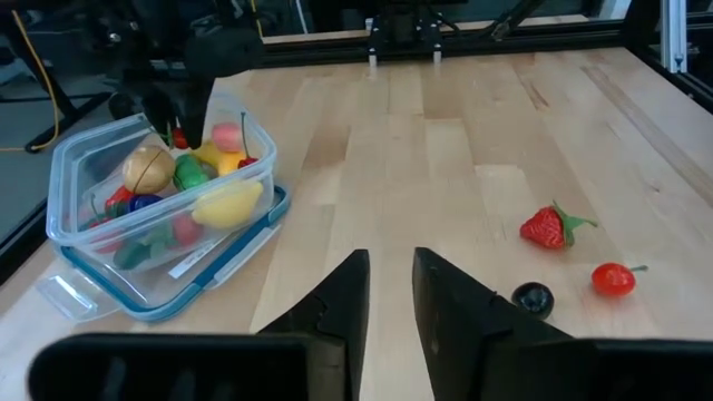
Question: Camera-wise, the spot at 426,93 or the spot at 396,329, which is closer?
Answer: The spot at 396,329.

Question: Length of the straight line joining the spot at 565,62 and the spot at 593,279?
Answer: ~0.41 metres.

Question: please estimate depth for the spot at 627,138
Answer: ~0.39 metres.

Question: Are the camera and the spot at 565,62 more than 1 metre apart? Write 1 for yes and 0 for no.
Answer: 0

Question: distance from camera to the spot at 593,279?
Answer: ~0.25 metres.

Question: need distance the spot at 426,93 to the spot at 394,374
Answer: ~0.39 metres.

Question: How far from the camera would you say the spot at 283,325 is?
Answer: ~0.06 metres.

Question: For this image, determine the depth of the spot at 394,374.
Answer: ~0.22 metres.

